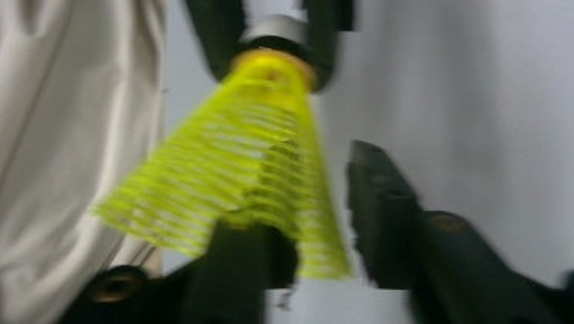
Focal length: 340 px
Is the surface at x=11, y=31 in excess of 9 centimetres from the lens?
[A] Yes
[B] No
[A]
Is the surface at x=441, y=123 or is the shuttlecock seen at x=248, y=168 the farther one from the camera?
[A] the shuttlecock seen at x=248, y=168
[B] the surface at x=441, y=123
[B]
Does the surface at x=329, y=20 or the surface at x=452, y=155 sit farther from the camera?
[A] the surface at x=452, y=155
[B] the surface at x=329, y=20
[A]
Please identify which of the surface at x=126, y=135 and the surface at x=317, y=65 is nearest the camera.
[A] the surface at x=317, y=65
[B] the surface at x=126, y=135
[A]
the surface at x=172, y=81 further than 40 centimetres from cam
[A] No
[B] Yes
[A]
